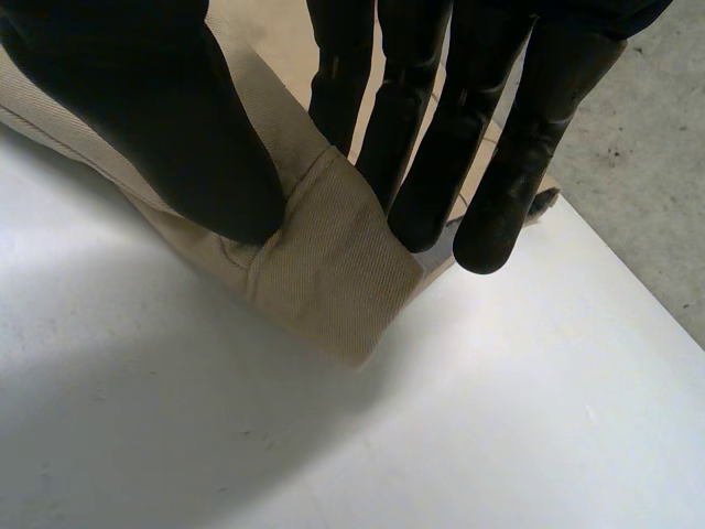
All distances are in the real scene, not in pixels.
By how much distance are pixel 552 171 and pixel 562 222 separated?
0.336 ft

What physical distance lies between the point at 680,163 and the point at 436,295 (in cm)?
37.3

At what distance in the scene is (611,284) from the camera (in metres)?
0.475

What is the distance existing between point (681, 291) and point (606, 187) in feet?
0.484

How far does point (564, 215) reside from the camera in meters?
0.516

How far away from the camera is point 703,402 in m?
0.417

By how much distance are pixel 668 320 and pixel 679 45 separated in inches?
12.03

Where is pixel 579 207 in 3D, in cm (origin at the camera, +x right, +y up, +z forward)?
(29.9, 6.9, 55.8)

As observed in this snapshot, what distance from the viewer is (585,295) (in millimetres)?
432

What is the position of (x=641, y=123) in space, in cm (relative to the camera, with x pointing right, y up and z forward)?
(34.4, 16.1, 50.5)

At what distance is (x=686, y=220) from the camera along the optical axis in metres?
0.488

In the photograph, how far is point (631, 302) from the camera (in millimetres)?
473

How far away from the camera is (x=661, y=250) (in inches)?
19.98

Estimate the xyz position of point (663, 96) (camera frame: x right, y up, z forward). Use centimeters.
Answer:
(35.8, 18.7, 48.9)

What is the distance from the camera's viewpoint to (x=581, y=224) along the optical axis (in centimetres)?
52.5

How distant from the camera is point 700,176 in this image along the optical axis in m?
0.476

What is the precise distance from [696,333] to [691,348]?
32 mm

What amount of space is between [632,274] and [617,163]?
0.136 m
